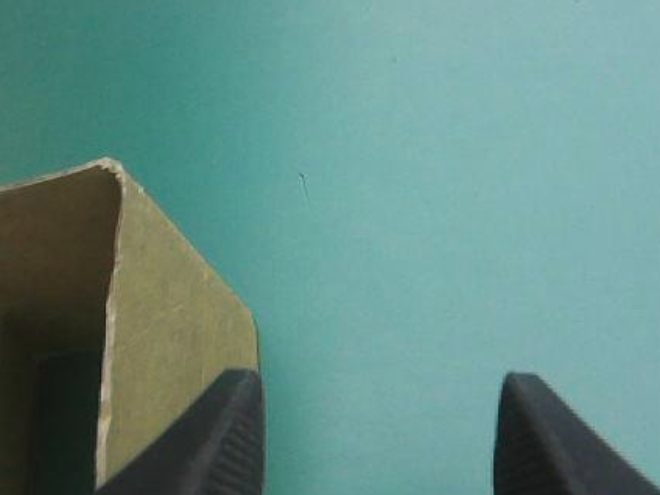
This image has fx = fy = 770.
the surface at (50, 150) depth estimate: 0.433 meters.
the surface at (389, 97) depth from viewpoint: 0.425 meters.
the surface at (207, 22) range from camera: 0.456 meters.
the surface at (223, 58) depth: 0.445 meters.
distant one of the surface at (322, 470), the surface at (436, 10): The surface at (436, 10).
